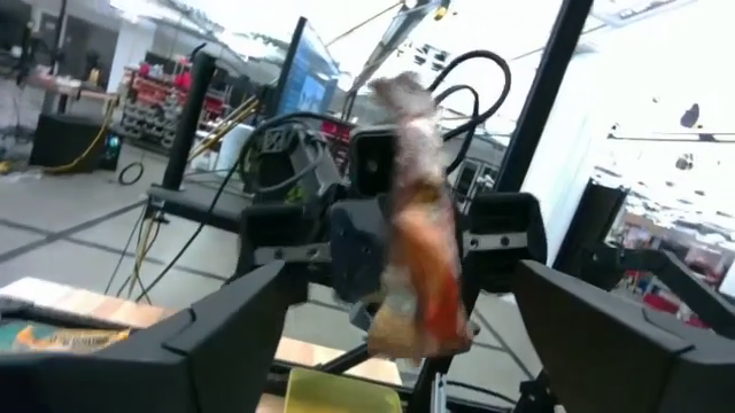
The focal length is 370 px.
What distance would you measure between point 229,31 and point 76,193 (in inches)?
98.31

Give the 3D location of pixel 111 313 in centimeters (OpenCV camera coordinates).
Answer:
(-48.0, 19.2, 68.3)

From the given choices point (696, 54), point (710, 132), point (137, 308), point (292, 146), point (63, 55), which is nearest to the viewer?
point (292, 146)

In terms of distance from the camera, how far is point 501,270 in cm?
23.9

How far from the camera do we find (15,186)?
319.1cm

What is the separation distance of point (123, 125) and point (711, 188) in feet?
21.764

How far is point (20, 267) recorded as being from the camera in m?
2.184

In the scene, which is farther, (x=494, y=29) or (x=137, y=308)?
(x=494, y=29)

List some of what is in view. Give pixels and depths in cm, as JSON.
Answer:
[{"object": "packet", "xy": [416, 230], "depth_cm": 11.3}]

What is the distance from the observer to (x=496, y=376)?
8.993ft

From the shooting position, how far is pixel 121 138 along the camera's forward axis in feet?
14.964

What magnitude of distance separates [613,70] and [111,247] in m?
4.894

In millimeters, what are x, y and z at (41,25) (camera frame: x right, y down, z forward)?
(-3411, -1915, 3827)

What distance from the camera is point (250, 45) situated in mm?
4535

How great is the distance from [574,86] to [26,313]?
455.0 cm

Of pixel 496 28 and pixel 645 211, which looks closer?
pixel 496 28

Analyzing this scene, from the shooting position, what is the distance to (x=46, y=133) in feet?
12.124

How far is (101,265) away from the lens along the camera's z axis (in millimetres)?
2503
